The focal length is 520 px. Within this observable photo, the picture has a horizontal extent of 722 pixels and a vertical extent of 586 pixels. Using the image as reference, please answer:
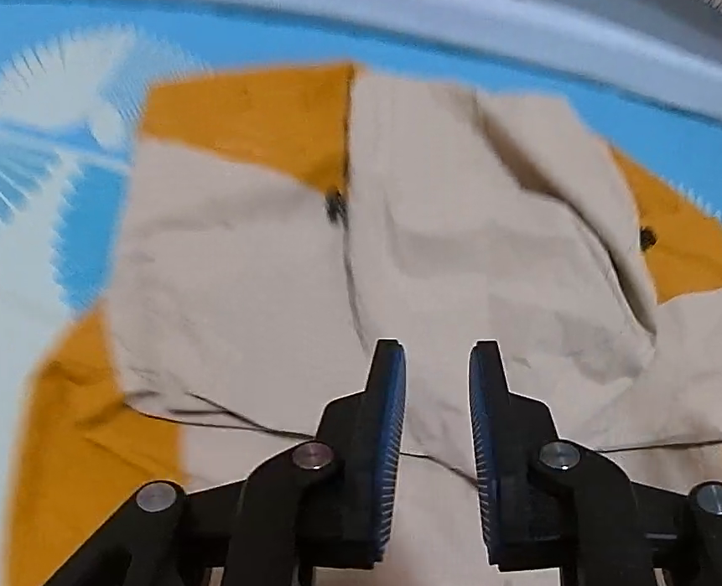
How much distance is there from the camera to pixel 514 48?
564 millimetres

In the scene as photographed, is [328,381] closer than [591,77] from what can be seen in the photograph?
Yes

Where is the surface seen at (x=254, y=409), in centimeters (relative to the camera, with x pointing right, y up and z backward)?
(-6.5, -7.0, -30.1)

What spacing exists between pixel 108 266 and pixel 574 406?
1.131ft

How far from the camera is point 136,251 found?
0.313 metres

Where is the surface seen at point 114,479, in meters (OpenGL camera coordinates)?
(-0.145, -0.110, -0.263)

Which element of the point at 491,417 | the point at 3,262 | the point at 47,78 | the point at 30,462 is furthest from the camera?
the point at 47,78

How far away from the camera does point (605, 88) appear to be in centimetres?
58.7

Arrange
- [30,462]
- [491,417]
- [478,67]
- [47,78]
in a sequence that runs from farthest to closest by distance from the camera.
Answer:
[478,67] → [47,78] → [30,462] → [491,417]

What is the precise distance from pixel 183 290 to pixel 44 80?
0.909 feet

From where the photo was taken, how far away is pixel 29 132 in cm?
36.2

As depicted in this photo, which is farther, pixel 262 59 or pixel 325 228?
pixel 262 59

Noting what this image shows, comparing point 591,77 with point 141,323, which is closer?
point 141,323

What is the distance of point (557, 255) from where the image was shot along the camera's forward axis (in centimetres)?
36.1

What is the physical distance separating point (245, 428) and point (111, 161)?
235mm

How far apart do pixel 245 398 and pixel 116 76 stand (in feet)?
1.044

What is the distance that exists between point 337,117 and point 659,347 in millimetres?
334

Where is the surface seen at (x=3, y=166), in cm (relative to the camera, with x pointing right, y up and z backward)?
(-29.8, 8.9, -34.2)

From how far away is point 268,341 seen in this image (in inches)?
12.52

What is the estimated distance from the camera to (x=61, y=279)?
12.58 inches

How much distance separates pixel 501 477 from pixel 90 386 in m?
0.276

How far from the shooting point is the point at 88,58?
41.2cm

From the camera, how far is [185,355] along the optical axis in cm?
30.0
